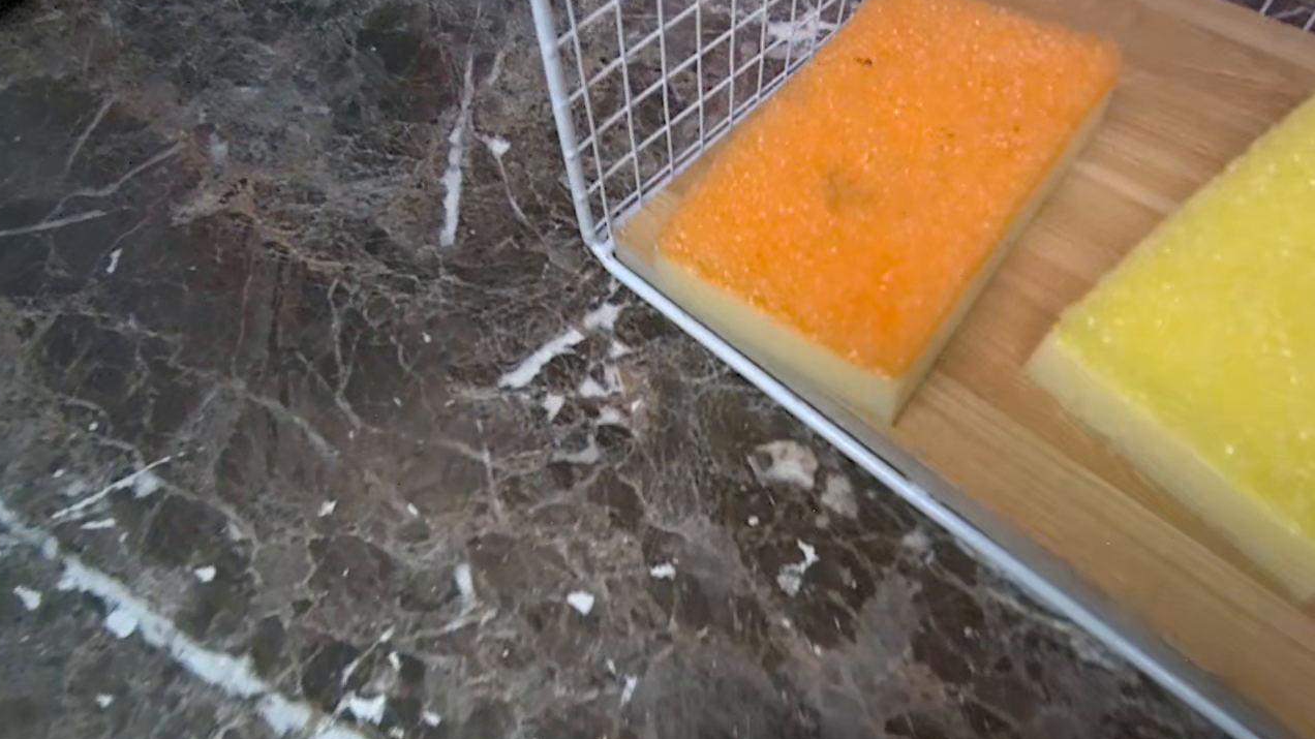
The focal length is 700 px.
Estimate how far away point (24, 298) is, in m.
0.218
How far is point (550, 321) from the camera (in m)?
0.199
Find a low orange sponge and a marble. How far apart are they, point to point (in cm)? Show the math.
Low orange sponge: pixel (829, 246), depth ≈ 16.4 cm
Marble: pixel (256, 552), depth ≈ 17.4 cm
Offset in the image plane ≈ 15.7 cm
Depth offset = 17.4 - 16.4 = 1.0 cm
Straight-line distance = sqrt(offset in the image plane^2 + depth offset^2) = sqrt(15.7^2 + 1.0^2) = 15.7 cm
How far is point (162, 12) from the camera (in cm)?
28.1
